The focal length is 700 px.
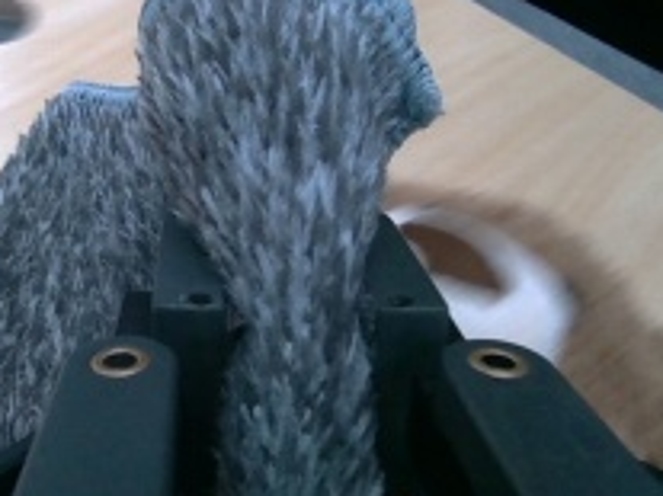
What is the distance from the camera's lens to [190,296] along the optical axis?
86 mm

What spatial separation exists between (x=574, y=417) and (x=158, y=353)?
0.044 m

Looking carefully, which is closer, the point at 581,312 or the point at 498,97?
the point at 581,312

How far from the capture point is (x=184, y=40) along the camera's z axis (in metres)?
0.102

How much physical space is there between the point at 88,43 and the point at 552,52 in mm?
274

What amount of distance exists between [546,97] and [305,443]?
37.0cm

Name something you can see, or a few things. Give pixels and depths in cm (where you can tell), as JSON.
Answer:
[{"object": "grey garment", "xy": [270, 174], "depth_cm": 9.5}, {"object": "blurred brown plush toy", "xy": [526, 308]}]

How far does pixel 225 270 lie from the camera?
0.092 meters

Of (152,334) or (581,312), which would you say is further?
(581,312)

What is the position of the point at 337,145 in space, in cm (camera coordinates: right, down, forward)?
(0.1, -1.4, 9.8)

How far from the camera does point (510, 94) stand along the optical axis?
0.411 meters

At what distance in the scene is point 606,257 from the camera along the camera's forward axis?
0.345 m

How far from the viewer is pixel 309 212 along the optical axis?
93 mm

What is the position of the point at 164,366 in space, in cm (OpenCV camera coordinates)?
(-1.8, 1.3, 7.5)

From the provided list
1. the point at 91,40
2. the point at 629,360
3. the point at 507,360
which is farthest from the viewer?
the point at 91,40

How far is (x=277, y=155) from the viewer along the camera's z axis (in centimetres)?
9.6

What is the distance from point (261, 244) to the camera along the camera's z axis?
92 mm

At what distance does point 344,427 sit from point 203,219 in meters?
0.034
